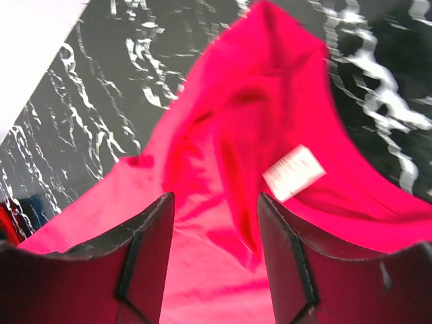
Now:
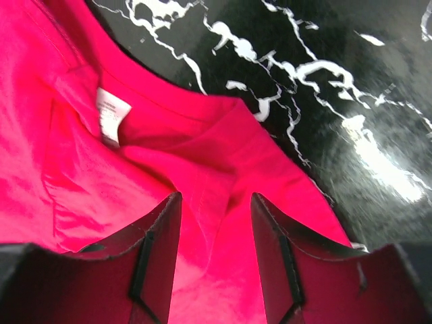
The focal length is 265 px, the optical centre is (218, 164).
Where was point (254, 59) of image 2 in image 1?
out of view
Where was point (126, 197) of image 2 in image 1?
hidden
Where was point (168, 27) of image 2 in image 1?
[403, 130]
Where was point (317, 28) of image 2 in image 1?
out of view
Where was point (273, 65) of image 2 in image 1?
out of view
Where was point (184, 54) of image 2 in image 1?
[406, 156]
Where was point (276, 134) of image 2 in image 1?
out of view
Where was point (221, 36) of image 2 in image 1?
out of view
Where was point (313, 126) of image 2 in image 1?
out of view
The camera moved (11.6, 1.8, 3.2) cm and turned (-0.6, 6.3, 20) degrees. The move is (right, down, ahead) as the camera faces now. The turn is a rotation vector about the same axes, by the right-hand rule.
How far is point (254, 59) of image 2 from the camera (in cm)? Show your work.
In image 1: out of view, so can't triangulate
Depth by eye ≈ 14.3 cm
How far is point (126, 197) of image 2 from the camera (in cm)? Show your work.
In image 1: hidden, so can't triangulate
Depth by eye ≈ 19.0 cm
